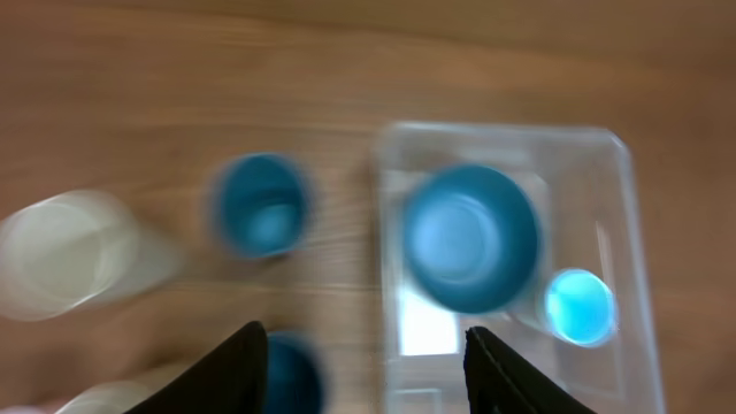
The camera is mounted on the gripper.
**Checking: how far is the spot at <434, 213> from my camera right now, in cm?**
48.0cm, roughly.

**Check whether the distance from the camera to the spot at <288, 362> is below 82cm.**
yes

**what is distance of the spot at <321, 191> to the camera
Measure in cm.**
I'd estimate 50.2cm.

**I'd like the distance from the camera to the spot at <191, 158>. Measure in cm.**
Estimated at 48.8cm.

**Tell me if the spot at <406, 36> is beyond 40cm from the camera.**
yes

